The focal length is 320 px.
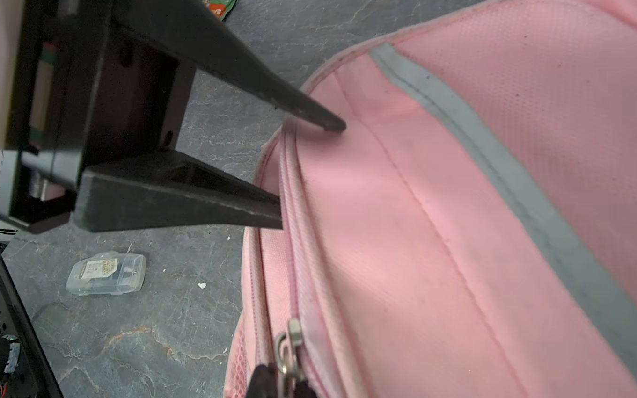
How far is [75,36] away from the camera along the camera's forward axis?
8.3cm

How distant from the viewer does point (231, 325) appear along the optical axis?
29.2 centimetres

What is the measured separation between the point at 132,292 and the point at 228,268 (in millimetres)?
135

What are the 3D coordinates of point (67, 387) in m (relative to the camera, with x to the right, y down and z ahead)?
(-0.294, 0.207, 0.335)

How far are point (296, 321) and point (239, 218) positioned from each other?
0.130ft

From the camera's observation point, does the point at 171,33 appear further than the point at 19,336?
No

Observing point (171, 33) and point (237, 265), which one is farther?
point (237, 265)

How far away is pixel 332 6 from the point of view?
43.5 cm

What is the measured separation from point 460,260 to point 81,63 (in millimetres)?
116

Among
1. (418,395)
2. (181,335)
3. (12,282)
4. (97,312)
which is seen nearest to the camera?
(418,395)

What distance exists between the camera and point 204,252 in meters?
0.341

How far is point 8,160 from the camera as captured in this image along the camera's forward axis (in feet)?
0.293

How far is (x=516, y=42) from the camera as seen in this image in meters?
0.137

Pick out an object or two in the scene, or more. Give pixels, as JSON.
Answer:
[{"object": "clear plastic case", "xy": [106, 272]}]

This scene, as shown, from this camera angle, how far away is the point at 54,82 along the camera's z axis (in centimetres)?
8.5

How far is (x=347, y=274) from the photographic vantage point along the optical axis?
0.089 m

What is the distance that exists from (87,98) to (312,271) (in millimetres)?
82

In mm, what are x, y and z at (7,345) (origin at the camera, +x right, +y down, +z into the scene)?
(-410, 181, 368)
